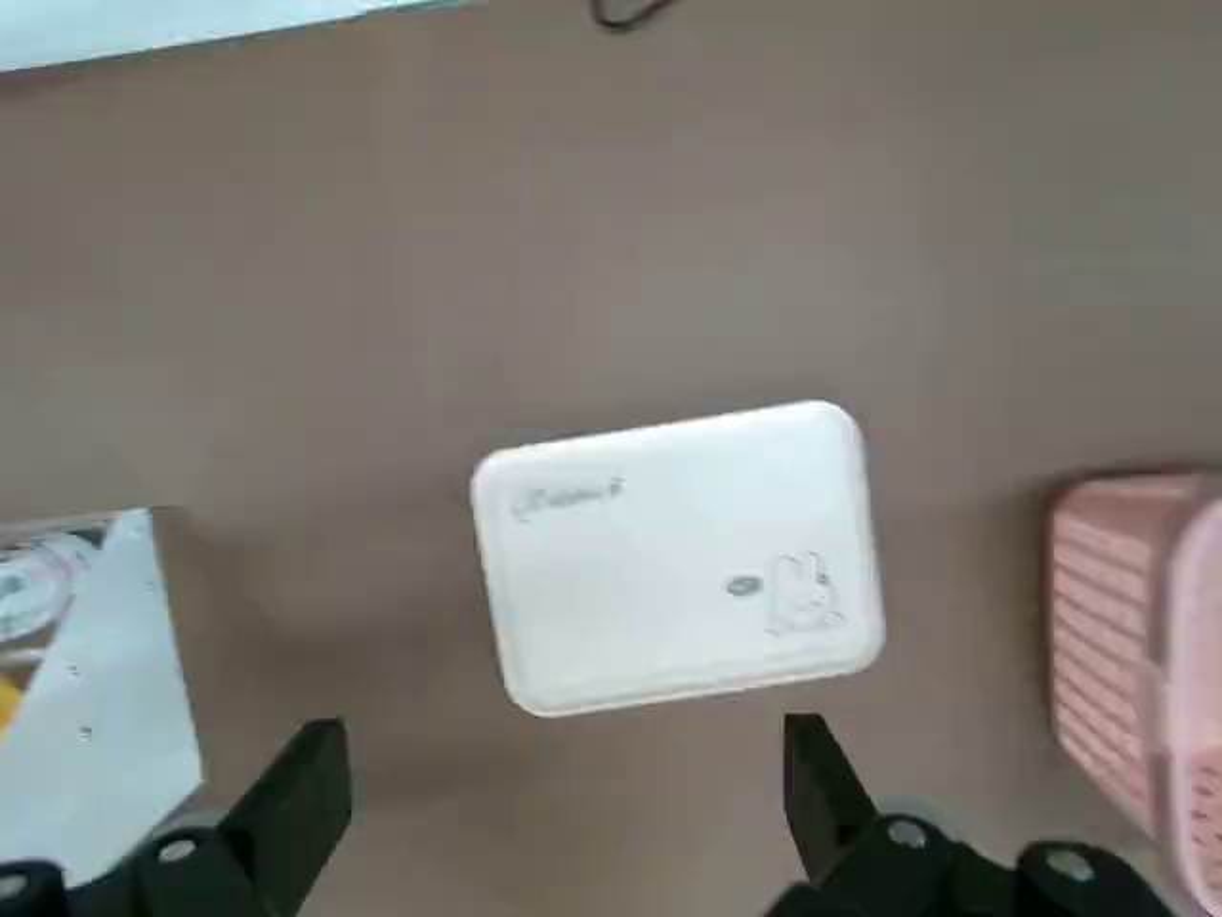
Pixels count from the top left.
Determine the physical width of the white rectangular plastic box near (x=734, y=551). about 30.9 cm
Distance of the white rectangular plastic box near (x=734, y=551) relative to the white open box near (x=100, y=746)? about 47.8 cm
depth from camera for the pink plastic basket about 46.3 cm
